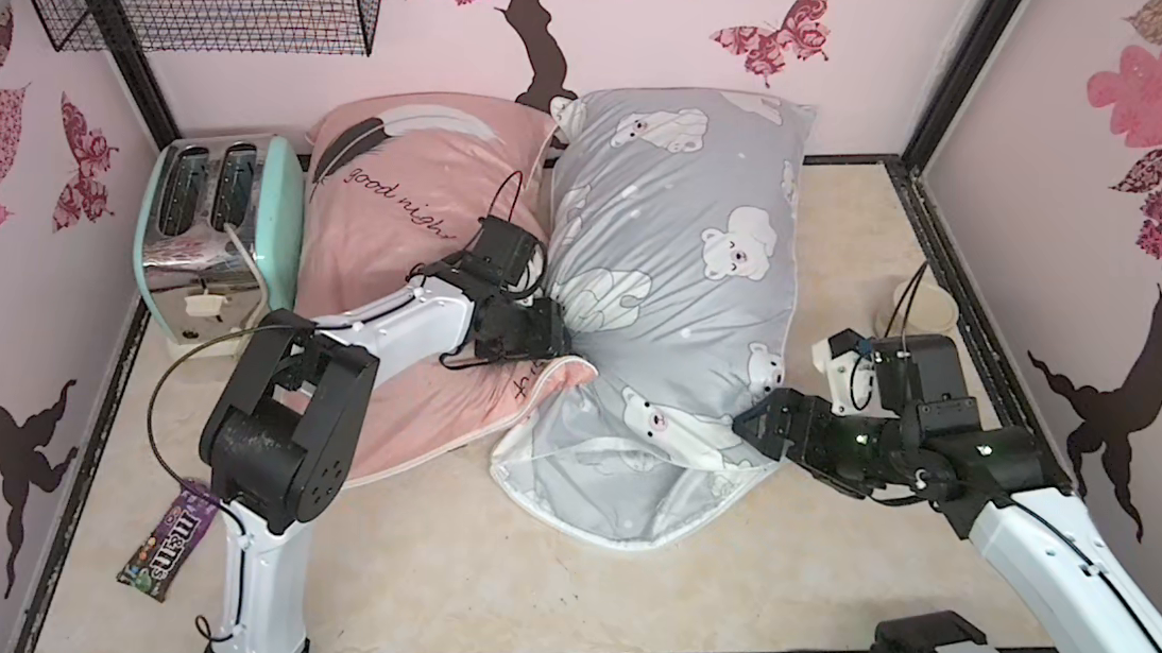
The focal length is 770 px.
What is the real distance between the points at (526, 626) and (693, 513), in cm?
21.4
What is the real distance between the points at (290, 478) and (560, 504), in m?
0.439
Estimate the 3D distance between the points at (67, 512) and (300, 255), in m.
0.413
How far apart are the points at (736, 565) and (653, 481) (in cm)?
12.6
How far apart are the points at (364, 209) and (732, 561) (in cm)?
59.7
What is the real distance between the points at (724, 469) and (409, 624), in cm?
37.1
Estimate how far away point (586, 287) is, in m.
0.921
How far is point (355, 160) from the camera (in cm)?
103.9
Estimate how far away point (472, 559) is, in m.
0.859
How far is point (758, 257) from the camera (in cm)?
88.9
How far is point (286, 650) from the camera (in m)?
0.640
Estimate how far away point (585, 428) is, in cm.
90.9
